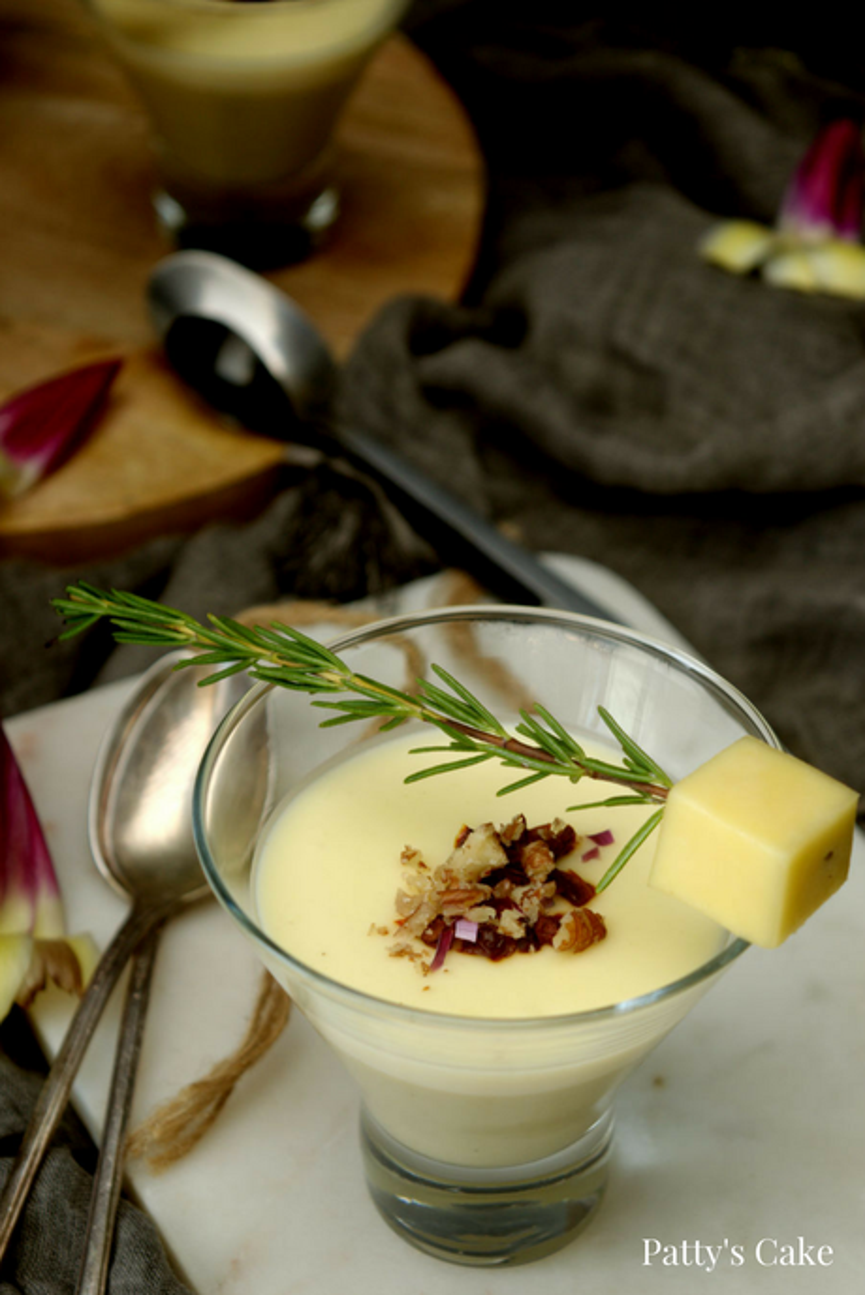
* **closer: the cheese cube seen at x=754, y=841 or the glass rim seen at x=429, y=621:** cheese cube
* **3D dist the point at x=497, y=410 to the glass rim seen at x=429, y=621 (millimeters):** 162
* **line length the point at x=456, y=1072 to the cheese cube seen at x=754, y=841 (millimeters):** 52
* **estimated depth of the point at x=860, y=350 (millimeters):** 491
* **camera depth of the point at x=456, y=1072 (millimeters):** 290
